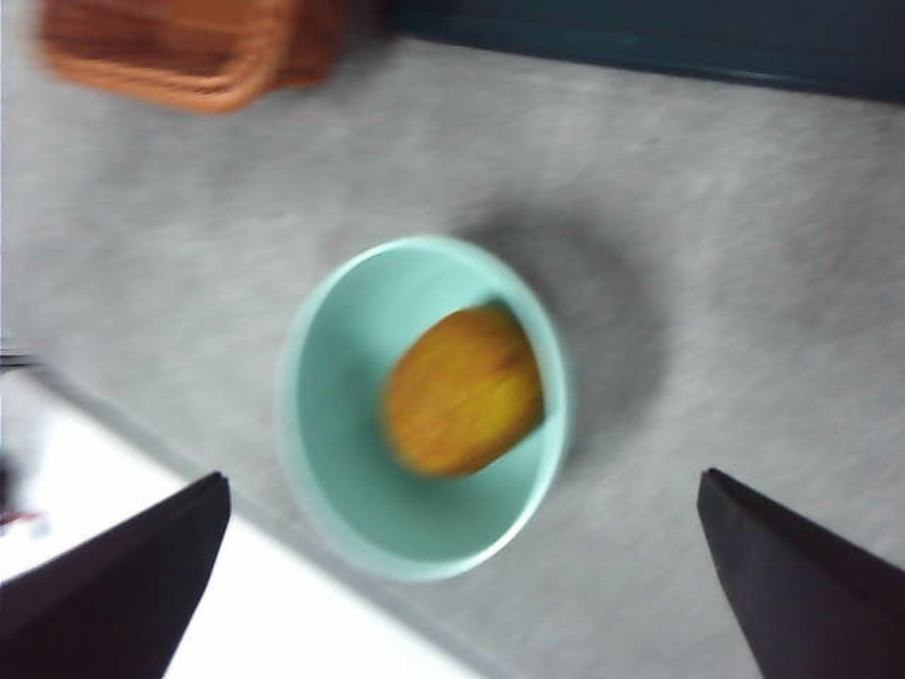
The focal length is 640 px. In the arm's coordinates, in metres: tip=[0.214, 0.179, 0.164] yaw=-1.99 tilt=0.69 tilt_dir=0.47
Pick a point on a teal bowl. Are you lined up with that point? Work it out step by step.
Teal bowl: at (406, 526)
Spot straight below the gripper: (665, 432)
Offset right in the image ≈ -0.090 m
Offset up in the image ≈ -0.040 m
Image right, in the arm's axes = (cos(yaw), sin(yaw)) = (cos(-1.99), sin(-1.99)) = (-0.407, -0.913)
Image up, in the arm's axes = (-sin(yaw), cos(yaw)) = (0.913, -0.407)
Move = offset right × image right + offset up × image up = -0.090 × (-0.407, -0.913) + (-0.040) × (0.913, -0.407) = (0.000, 0.098) m
New position = tip + move = (0.214, 0.179) + (0.000, 0.098) = (0.214, 0.277) m
Distance to move = √(0.000² + 0.098²) = 0.098 m
Lined up (within 0.02 m)? 0.098 ≥ 0.02, so no
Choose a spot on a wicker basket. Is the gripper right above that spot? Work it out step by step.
Wicker basket: at (195, 55)
Spot straight below the gripper: (665, 432)
Offset right in the image ≈ -0.237 m
Offset up in the image ≈ 0.189 m
Image right, in the arm's axes = (cos(yaw), sin(yaw)) = (cos(-1.99), sin(-1.99)) = (-0.407, -0.913)
Image up, in the arm's axes = (-sin(yaw), cos(yaw)) = (0.913, -0.407)
Move = offset right × image right + offset up × image up = -0.237 × (-0.407, -0.913) + 0.189 × (0.913, -0.407) = (0.269, 0.139) m
New position = tip + move = (0.214, 0.179) + (0.269, 0.139) = (0.483, 0.318) m
Distance to move = √(0.269² + 0.139²) = 0.303 m
Lined up (within 0.02 m)? 0.303 ≥ 0.02, so no
